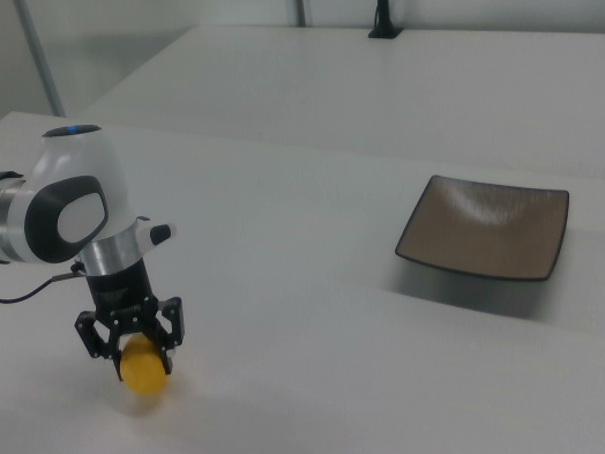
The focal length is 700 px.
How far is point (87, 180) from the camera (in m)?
0.78
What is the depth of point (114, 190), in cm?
82.2
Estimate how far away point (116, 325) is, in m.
0.90
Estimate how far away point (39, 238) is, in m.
0.73
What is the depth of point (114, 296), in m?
0.86
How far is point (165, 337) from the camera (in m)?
0.93
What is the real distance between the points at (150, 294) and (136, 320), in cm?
3.8
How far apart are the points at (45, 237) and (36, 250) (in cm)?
1.7
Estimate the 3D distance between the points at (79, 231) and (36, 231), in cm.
4.8
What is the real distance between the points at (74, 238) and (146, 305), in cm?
18.3
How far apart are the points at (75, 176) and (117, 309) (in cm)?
19.0
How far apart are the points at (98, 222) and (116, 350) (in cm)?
22.6
